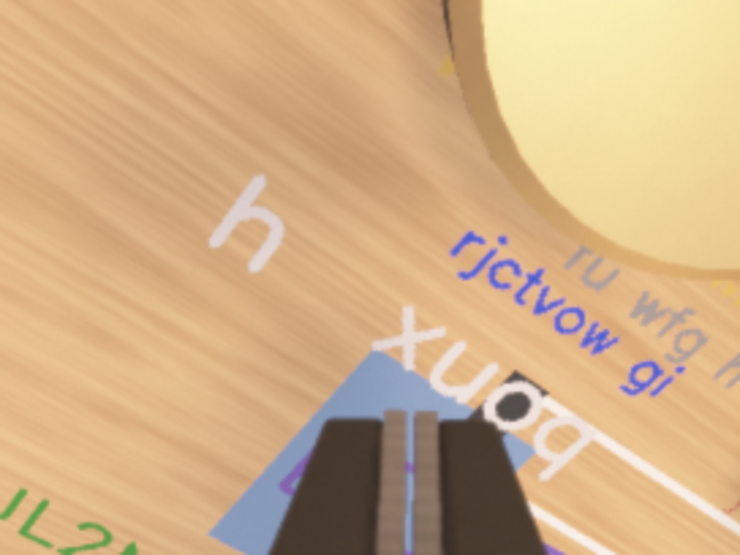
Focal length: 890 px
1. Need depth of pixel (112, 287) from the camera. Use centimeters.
17.1
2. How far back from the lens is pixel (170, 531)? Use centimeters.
20.1
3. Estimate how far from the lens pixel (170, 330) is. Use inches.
6.9
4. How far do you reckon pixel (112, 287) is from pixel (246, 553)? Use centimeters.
7.3
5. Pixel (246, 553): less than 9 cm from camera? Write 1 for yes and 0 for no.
0
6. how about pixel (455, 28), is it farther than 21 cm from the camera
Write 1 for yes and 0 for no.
0
